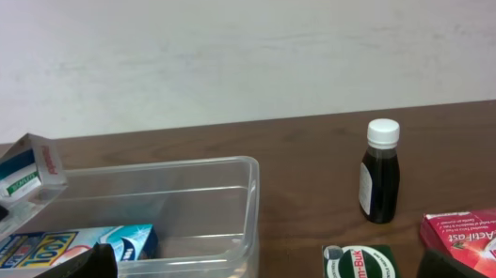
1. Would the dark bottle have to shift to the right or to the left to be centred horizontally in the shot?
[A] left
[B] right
[A]
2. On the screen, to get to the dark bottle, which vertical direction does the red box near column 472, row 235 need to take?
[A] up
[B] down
[A]
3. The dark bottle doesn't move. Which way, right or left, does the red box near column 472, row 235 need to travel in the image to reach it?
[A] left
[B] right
[A]
